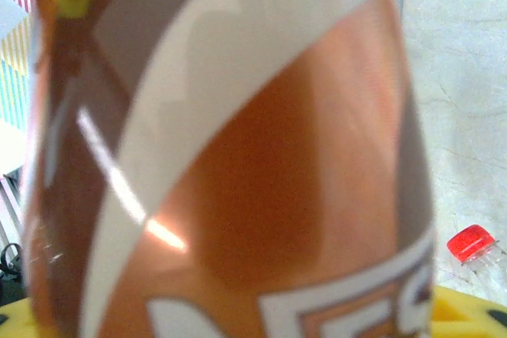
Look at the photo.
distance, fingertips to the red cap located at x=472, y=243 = 23 centimetres.
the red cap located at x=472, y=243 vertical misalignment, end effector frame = Down by 9 centimetres.
